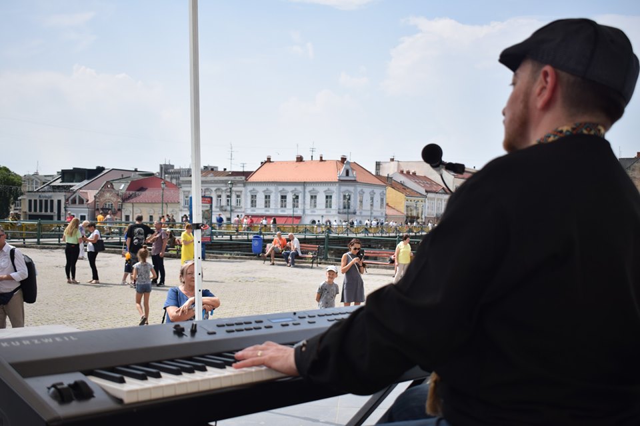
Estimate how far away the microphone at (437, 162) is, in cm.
230.7
